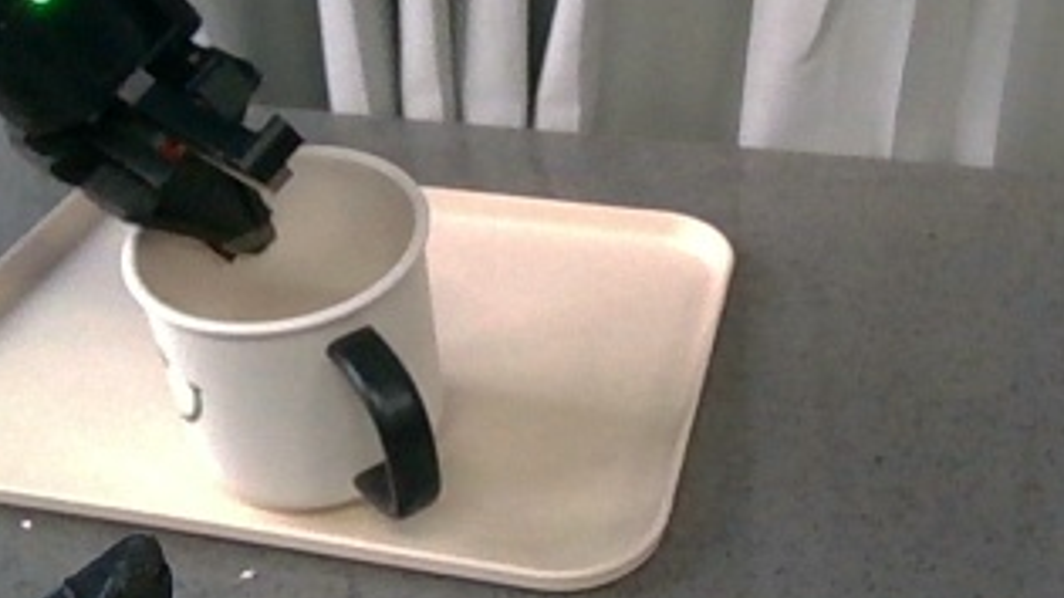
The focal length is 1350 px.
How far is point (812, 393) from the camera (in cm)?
50.6
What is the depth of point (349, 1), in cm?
67.2
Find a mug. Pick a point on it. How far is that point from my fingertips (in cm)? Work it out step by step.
Where the fingertips would meet: at (724, 581), depth ≈ 10.0 cm
Mug: at (298, 346), depth ≈ 39.2 cm
Forward = object depth - fingertip depth = 39.2 - 10.0 = 29.2 cm
Right of the fingertips ≈ -10.1 cm
Down from the fingertips ≈ -0.3 cm
Distance = √(forward² + right² + down²) = √(29.2² + (-10.1)² + (-0.3)²) = 30.9 cm
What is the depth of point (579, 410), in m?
0.496
